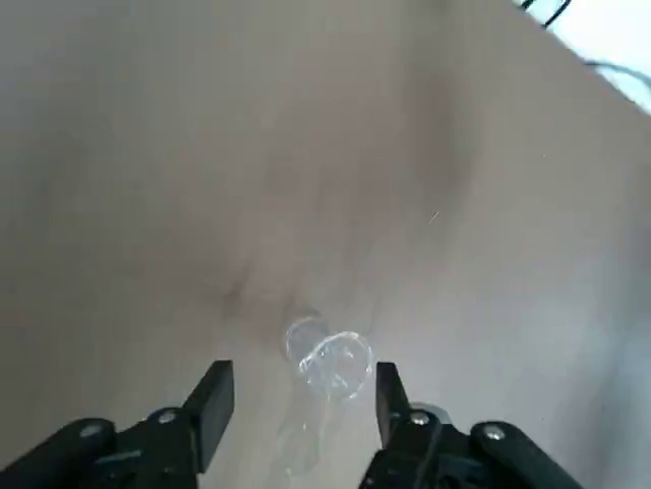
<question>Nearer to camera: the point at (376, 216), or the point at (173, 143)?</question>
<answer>The point at (173, 143).</answer>
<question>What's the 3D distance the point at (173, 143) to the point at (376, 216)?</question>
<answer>16.5 cm.</answer>
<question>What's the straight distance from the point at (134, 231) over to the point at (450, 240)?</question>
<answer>26.1 cm.</answer>
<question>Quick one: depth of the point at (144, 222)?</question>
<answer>26.1 cm.</answer>
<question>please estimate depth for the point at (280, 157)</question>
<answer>29.3 cm.</answer>
